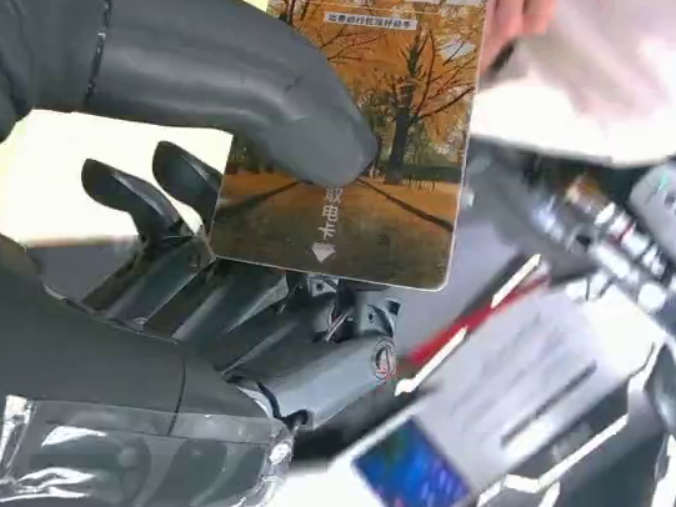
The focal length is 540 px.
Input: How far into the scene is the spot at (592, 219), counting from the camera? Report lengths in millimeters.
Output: That's 1940 millimeters.
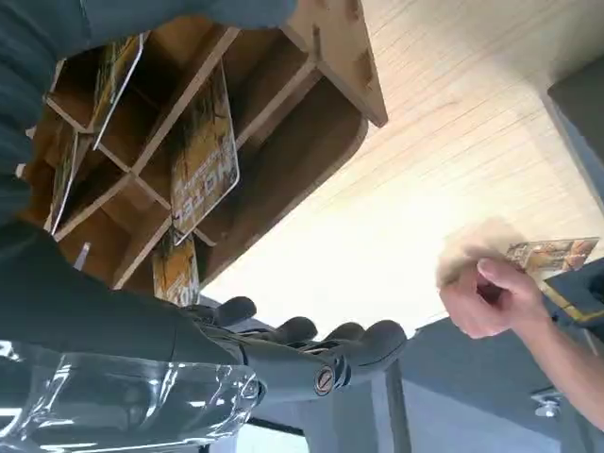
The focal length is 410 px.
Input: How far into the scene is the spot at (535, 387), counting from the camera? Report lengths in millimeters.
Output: That's 2812 millimeters.
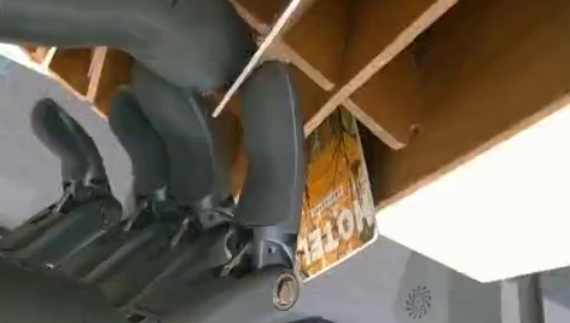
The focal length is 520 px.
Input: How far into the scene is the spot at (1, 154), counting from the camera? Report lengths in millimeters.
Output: That's 2111 millimeters.
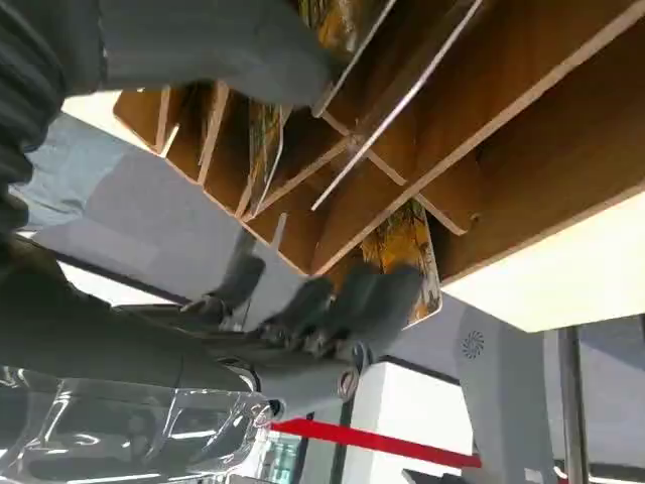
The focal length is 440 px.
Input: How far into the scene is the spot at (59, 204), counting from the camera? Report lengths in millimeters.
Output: That's 807 millimeters.
